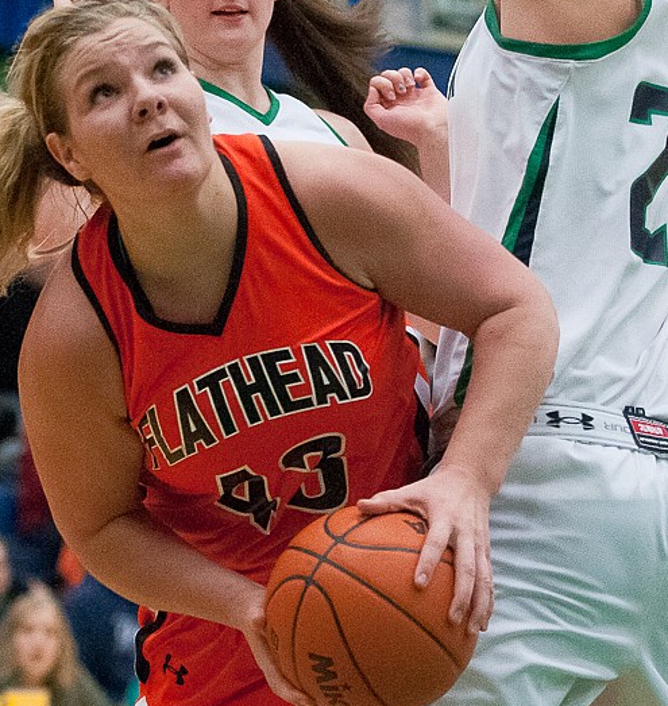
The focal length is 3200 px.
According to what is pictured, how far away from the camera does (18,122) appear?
5.33 meters

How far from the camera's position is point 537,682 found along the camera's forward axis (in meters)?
4.62

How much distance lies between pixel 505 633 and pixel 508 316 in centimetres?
46

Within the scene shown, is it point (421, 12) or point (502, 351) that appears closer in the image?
point (502, 351)

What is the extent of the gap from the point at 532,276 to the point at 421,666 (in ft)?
2.31

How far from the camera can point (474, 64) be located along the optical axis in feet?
16.7

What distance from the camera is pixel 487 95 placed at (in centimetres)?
501

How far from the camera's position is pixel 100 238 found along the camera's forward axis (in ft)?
16.4

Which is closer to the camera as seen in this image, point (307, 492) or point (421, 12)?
point (307, 492)

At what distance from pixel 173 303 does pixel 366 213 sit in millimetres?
326

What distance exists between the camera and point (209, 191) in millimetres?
4827

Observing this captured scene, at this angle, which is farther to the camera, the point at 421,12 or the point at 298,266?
the point at 421,12

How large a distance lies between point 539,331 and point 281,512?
677mm

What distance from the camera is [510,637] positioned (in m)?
4.63

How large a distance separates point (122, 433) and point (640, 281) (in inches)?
33.2

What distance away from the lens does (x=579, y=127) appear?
16.1ft

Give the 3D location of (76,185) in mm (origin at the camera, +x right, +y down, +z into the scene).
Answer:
(-428, -278, 5310)

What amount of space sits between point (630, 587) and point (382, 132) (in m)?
2.20

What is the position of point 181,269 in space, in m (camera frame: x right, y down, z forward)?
(-0.23, -0.13, 4.85)

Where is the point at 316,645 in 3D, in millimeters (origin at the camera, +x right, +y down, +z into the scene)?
(-24, 406, 4441)

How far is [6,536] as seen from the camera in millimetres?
15717
